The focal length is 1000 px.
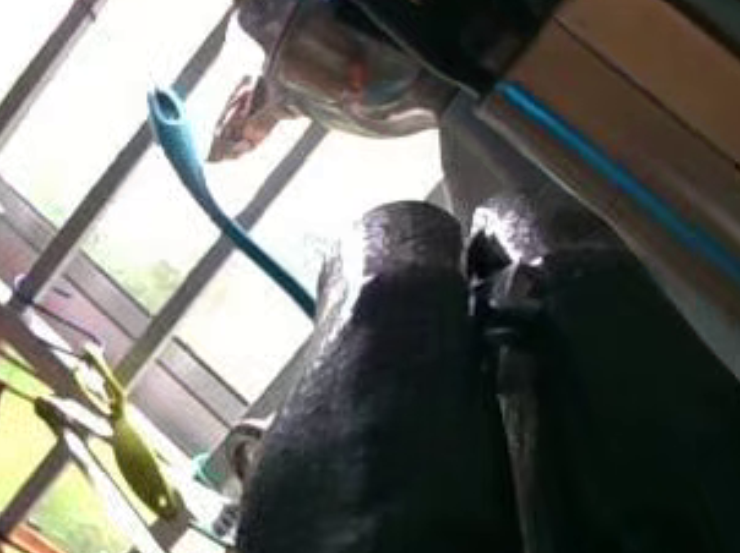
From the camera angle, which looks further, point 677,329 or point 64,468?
point 64,468

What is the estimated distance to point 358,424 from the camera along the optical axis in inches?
2.45

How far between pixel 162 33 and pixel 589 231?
701mm

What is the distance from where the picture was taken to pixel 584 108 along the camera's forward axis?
1.248ft

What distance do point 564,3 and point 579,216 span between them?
31.5 centimetres

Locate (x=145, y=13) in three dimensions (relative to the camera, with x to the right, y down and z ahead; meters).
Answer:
(-0.170, -0.200, 0.739)

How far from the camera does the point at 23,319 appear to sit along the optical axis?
0.71 metres

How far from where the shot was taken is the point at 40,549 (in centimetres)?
75.0

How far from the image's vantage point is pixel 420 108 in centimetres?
49.8

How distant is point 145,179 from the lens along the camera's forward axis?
29.53 inches

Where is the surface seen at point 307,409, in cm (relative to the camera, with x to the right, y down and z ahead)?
(-0.4, 0.9, 6.5)

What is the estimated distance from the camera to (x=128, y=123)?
744mm

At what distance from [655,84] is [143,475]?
1.388ft

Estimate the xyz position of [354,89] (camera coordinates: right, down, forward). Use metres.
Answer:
(-0.008, -0.097, 0.500)

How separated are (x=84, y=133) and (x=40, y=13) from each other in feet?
0.32

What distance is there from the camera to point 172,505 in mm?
622

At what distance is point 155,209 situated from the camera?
754 mm

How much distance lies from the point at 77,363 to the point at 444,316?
67.1 cm

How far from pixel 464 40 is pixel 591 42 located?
5.6cm
